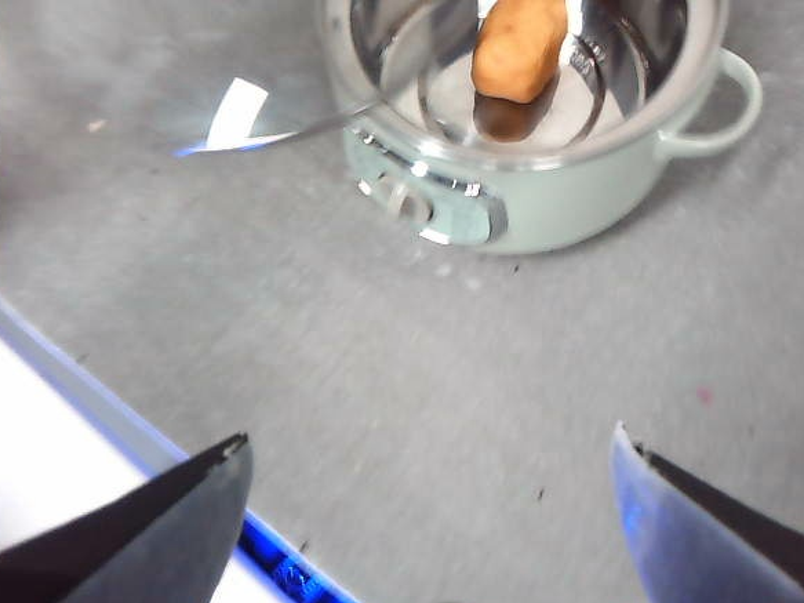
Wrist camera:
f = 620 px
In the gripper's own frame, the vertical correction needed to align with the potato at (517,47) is 9.6 cm up.
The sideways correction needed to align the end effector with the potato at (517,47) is 4.8 cm to the right.
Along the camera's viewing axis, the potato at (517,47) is 40.4 cm out.
